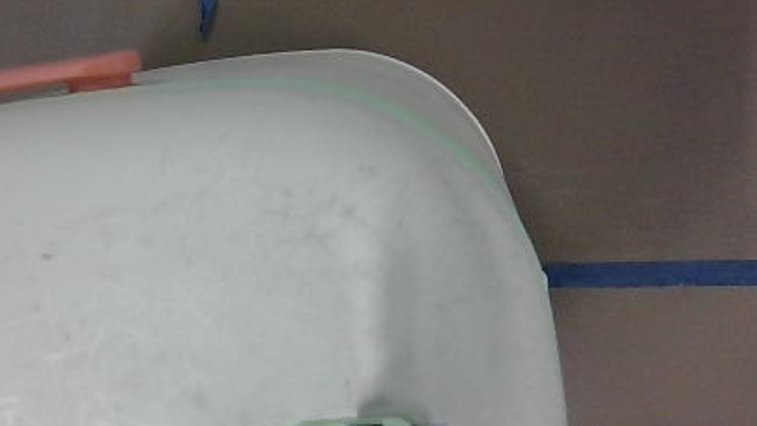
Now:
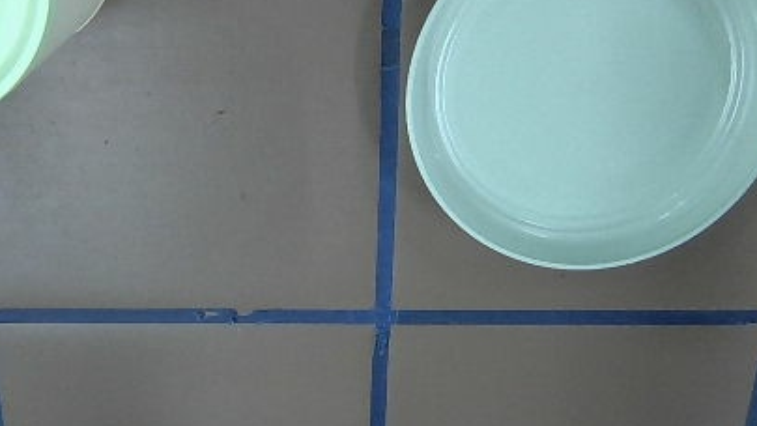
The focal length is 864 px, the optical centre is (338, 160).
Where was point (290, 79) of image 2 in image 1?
out of view
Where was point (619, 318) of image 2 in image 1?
out of view
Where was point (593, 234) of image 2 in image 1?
out of view
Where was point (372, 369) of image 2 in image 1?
out of view
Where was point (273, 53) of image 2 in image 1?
out of view
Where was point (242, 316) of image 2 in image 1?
out of view
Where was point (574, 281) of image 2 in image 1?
out of view
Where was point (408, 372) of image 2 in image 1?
out of view
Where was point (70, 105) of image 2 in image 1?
out of view
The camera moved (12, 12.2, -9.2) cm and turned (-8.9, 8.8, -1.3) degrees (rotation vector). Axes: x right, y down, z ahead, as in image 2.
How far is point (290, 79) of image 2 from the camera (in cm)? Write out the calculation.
In image 1: out of view, so can't triangulate
Depth: about 47.2 cm
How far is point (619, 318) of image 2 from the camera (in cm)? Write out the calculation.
In image 1: out of view, so can't triangulate
Depth: about 52.4 cm
